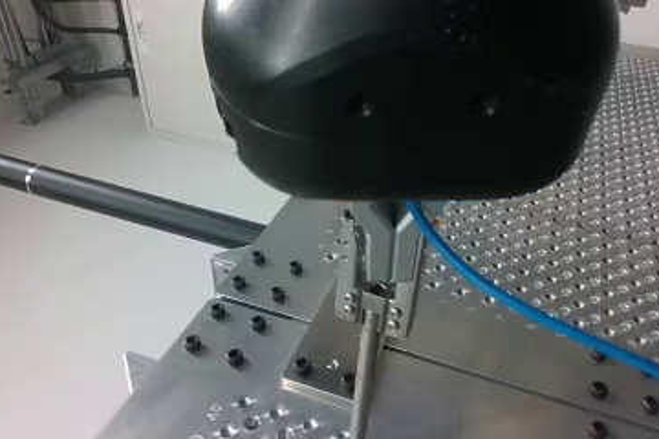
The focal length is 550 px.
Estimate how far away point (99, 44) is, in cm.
200.9
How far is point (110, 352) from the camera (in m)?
1.225
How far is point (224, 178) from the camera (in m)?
1.723
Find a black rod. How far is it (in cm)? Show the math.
Position in the image: (218, 229)
Edge pixels: (101, 212), (109, 184)
Size in the image = √((109 − 101)² + (212 − 184)²) = 29 px
Actual size ≈ 2.7 cm
Distance from the camera = focal length × actual size ÷ size in the image = 550 × 2.7 ÷ 29 = 51.2 cm
